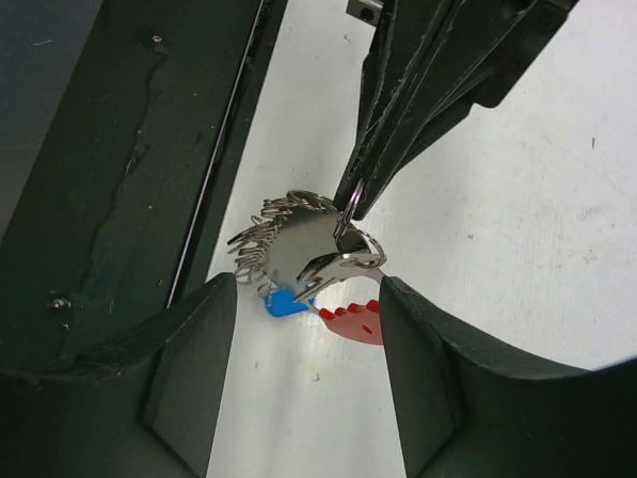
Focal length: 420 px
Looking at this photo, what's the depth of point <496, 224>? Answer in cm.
40.0 cm
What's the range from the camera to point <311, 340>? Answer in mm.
347 mm
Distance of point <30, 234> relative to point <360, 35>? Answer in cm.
34.9 cm
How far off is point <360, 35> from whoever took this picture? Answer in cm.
41.9 cm
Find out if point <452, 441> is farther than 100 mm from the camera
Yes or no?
no
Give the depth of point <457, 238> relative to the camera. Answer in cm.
39.0 cm
